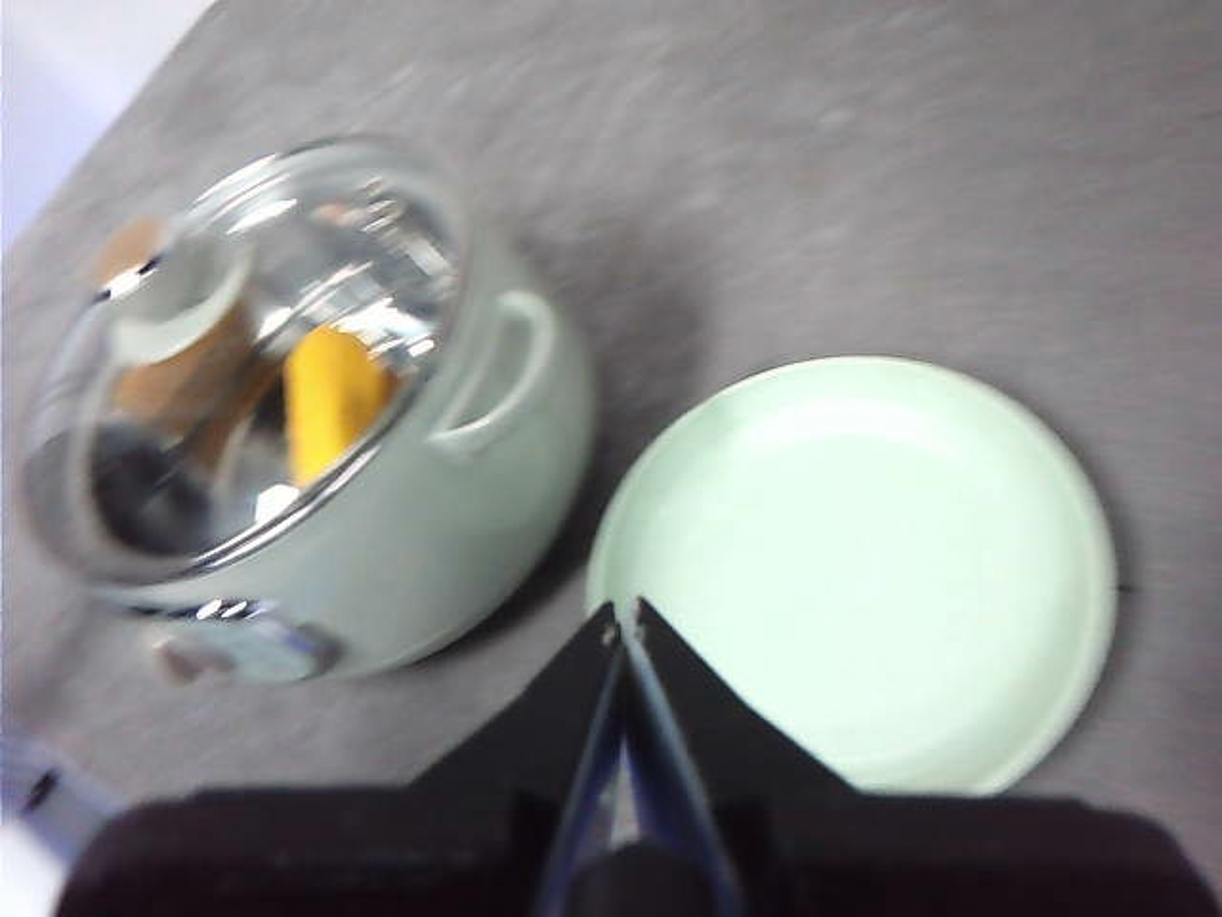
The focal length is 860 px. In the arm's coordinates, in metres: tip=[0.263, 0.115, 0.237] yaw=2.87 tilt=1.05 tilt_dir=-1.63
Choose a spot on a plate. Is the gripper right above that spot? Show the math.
Plate: pixel (871, 539)
Where the gripper would land: (840, 895)
Error right in the image: about 0.034 m
Error up in the image: about 0.131 m
Image right, in the arm's axes = (cos(yaw), sin(yaw)) = (cos(2.87), sin(2.87)) = (-0.963, 0.268)
Image up, in the arm's axes = (-sin(yaw), cos(yaw)) = (-0.268, -0.963)
Move = error right * image right + error up * image up = 0.034 * (-0.963, 0.268) + 0.131 * (-0.268, -0.963) = (-0.068, -0.117) m
New position = tip + move = (0.263, 0.115) + (-0.068, -0.117) = (0.195, -0.002) m
Length of the move = sqrt((-0.068)^2 + (-0.117)^2) = 0.135 m
Lined up (within 0.02 m)? 0.135 >= 0.02, so no
